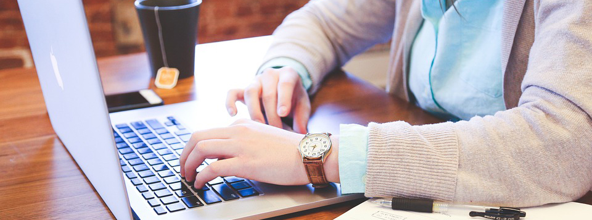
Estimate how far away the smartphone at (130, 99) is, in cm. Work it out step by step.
Opposite edges: (106, 104), (160, 97)
Actual size across the view: about 9.9 cm
Size in the image = sqrt((160 - 106)^2 + (104 - 97)^2) = 54 px
Focal length: about 560 px
Depth = focal length * actual size / size in the image = 560 * 9.9 / 54 = 102.7 cm
